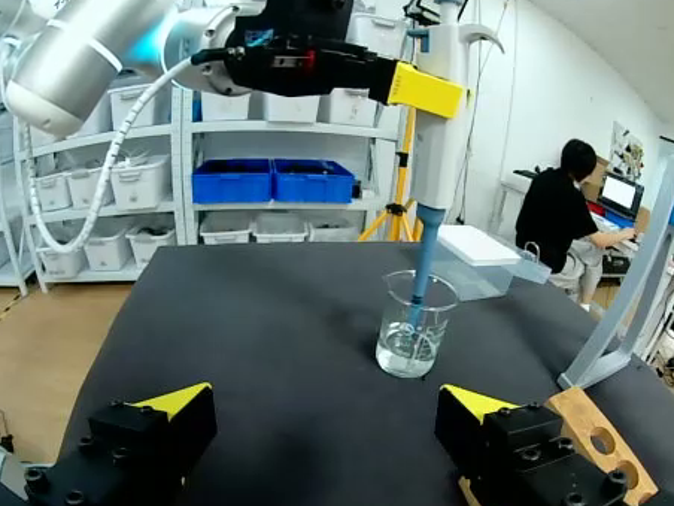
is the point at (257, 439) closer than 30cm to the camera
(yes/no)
yes

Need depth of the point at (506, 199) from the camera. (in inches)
89.9in

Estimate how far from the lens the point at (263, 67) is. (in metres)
0.193m

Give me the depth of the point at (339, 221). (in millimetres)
2173mm

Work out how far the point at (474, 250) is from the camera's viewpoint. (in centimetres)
40.7cm

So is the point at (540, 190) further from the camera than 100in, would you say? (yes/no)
no

